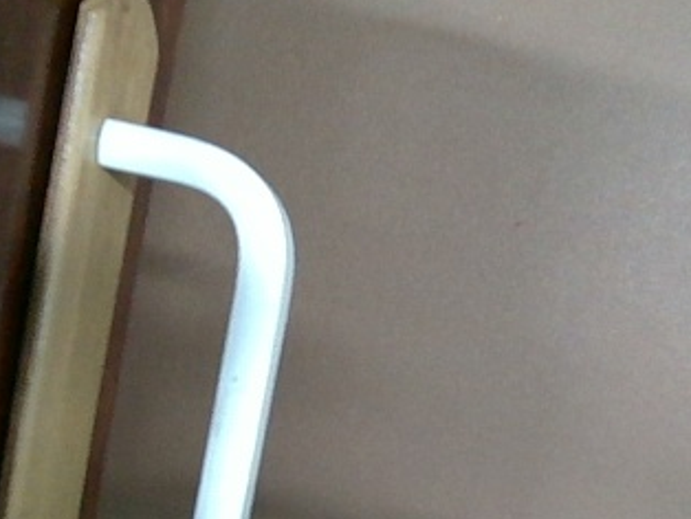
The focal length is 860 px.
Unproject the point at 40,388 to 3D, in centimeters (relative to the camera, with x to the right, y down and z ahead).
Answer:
(-4.7, 2.1, 14.0)

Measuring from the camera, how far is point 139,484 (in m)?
0.289

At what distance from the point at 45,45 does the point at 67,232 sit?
0.090ft

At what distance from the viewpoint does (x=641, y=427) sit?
267 mm

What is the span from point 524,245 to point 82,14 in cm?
16.6

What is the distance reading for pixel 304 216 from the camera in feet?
0.934

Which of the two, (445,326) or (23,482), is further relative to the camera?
(445,326)

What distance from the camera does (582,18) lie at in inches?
10.83

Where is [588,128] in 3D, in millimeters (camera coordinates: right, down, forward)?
(79, -42, 273)

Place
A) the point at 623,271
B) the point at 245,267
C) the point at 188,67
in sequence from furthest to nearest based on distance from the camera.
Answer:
the point at 188,67
the point at 623,271
the point at 245,267

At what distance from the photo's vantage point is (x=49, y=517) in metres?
0.142

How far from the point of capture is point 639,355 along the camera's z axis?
0.879ft

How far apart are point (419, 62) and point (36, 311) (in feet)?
0.568

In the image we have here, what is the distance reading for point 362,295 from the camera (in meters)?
0.281

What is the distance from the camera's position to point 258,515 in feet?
0.928

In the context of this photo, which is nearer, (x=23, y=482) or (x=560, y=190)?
(x=23, y=482)

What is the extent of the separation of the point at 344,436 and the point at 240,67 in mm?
123

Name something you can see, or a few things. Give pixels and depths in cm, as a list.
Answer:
- white handle [232,467]: 13.2 cm
